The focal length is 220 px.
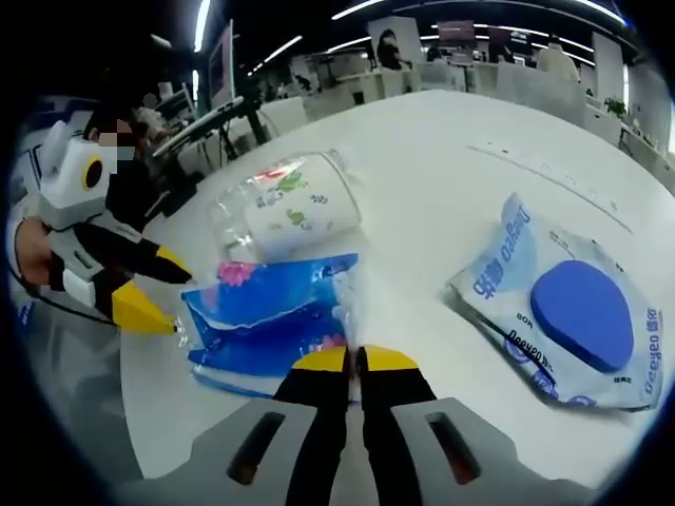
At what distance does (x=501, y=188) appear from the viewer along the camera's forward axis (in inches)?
7.90

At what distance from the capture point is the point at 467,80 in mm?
2307

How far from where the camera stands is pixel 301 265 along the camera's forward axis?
6.66 inches

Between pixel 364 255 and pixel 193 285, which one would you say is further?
pixel 193 285

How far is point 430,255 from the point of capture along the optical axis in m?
0.162

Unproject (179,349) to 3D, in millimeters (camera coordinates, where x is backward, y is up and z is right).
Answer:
(-141, -94, -153)

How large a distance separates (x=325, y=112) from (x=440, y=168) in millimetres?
4873

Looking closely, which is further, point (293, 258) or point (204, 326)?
point (293, 258)

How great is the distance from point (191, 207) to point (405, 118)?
1.630 feet

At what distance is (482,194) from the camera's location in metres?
0.200

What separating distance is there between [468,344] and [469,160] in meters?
0.242

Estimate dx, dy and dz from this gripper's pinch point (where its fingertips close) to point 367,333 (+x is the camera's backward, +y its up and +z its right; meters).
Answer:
(-0.003, 0.001, 0.000)

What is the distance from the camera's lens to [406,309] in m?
0.136

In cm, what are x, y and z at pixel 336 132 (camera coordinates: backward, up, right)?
(-44.2, 24.8, -2.8)

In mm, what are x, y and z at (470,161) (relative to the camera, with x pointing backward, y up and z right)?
(-250, 112, 160)

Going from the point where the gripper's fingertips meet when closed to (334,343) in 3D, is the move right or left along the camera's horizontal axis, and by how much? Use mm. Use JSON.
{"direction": "left", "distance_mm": 20}

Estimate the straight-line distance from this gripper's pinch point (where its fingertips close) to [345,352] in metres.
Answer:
0.032

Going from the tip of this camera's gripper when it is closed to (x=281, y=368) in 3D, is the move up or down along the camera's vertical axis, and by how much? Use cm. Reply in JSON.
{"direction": "down", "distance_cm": 2.2}

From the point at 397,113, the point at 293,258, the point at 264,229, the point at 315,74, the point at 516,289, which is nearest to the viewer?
the point at 516,289

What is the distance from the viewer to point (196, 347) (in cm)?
13.8

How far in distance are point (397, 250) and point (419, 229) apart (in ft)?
0.100

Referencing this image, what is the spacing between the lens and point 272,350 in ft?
0.415

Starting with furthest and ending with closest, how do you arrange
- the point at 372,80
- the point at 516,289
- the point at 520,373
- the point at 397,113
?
the point at 372,80, the point at 397,113, the point at 516,289, the point at 520,373

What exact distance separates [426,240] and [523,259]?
81 millimetres

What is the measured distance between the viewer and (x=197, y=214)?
0.323 meters

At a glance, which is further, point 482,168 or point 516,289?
point 482,168

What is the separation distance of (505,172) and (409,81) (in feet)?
11.323
